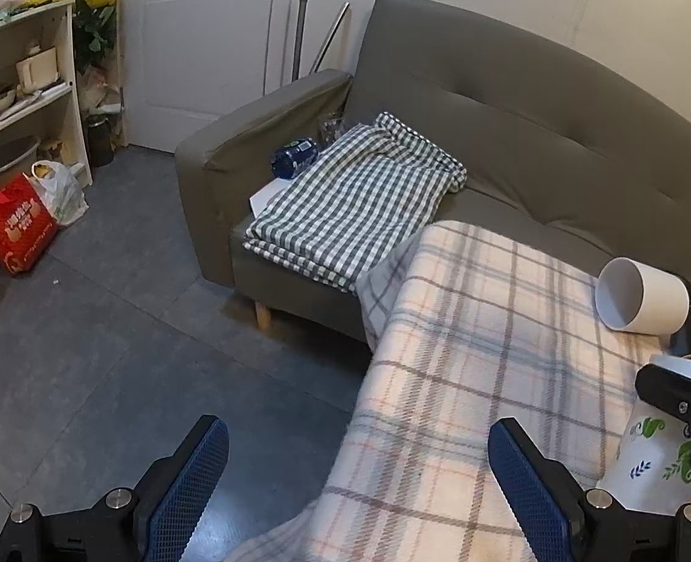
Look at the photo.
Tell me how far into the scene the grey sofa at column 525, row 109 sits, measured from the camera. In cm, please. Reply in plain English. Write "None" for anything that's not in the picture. It's roughly 78.3 centimeters from the lens.
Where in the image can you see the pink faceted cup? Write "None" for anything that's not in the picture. None
